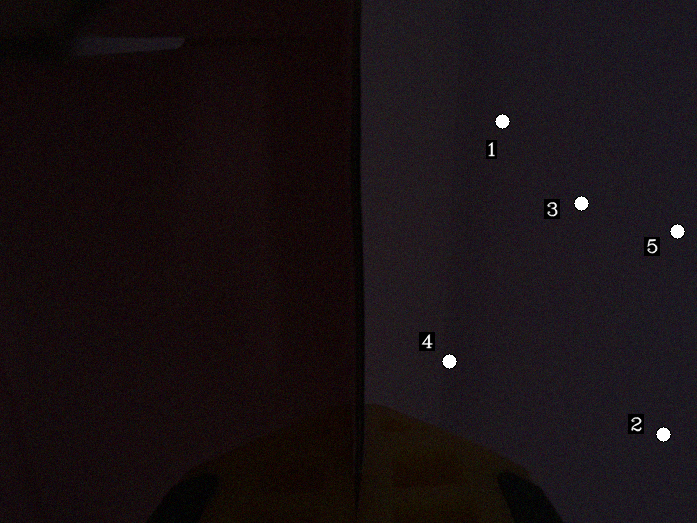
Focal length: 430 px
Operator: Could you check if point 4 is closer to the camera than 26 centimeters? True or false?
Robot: false
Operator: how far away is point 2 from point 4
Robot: about 21.8 centimeters
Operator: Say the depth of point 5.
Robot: about 38.4 centimeters
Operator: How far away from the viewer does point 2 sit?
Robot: about 41.4 centimeters
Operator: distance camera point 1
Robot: about 45.1 centimeters
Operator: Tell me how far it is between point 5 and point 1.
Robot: about 19.5 centimeters
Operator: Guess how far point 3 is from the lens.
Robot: about 42.3 centimeters
